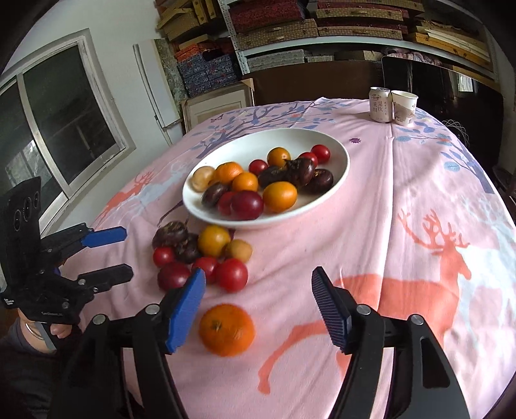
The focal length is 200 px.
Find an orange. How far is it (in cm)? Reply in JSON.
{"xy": [226, 329], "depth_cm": 12.8}
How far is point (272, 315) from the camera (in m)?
0.16
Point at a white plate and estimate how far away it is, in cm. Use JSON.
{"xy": [255, 146], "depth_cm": 37.7}
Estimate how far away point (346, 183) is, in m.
0.26
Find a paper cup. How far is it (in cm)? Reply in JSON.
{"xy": [403, 101], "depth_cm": 31.4}
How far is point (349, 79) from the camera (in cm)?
88.2
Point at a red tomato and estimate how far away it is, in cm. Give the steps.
Pixel: (232, 272)
Opposite edges: (221, 263), (244, 286)
Size in the image = √((244 − 221)² + (286 − 263)²) = 33 px
Real size ≈ 3.1 cm
Distance from the camera = focal length × real size ÷ size in the image = 200 × 3.1 ÷ 33 = 18.8 cm
